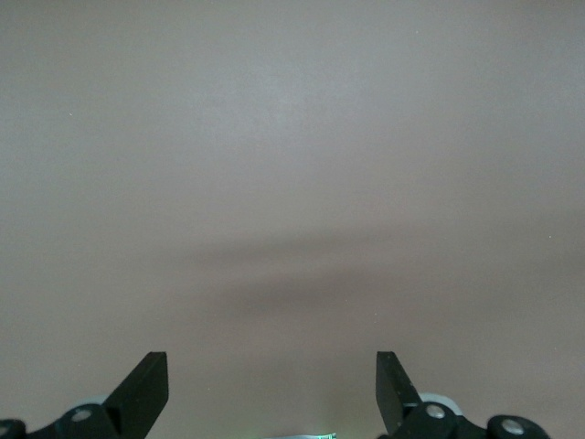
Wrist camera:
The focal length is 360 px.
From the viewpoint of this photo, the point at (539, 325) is 65.3 cm away.
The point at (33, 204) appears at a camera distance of 59.2 cm.
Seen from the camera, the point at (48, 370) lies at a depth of 65.2 cm.
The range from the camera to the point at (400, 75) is 56.5 cm.
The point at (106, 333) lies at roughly 64.0 cm from the camera.
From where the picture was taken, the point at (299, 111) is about 57.3 cm away.
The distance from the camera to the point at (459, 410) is 68.3 cm.
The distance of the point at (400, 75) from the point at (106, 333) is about 67.8 cm.
